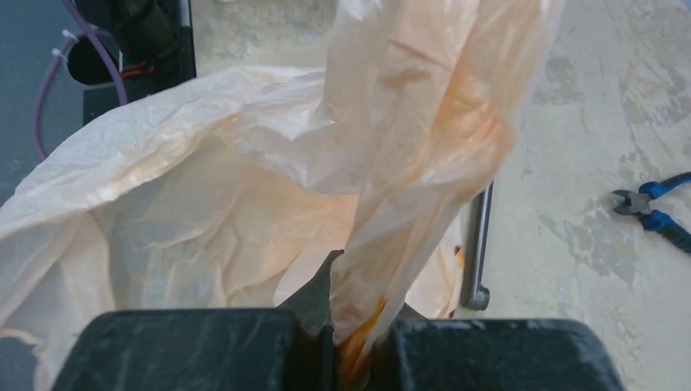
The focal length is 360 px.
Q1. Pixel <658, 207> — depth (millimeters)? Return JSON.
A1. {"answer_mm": 406}

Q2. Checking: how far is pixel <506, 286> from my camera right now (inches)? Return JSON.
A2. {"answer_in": 14.6}

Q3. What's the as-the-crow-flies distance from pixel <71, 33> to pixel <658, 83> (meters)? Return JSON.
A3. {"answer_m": 0.765}

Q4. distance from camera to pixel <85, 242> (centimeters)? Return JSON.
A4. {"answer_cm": 20.2}

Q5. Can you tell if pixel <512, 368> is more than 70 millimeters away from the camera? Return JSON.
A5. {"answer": false}

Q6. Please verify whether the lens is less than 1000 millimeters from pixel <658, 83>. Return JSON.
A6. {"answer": true}

